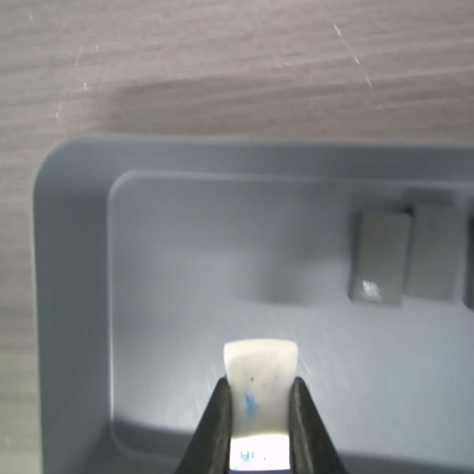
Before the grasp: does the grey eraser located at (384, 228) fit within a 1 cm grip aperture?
No
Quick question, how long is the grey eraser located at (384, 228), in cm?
4.4
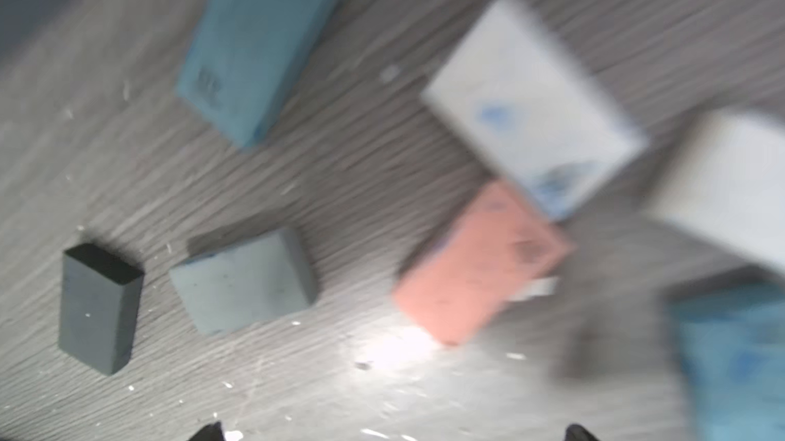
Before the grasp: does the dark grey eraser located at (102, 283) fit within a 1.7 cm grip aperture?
No
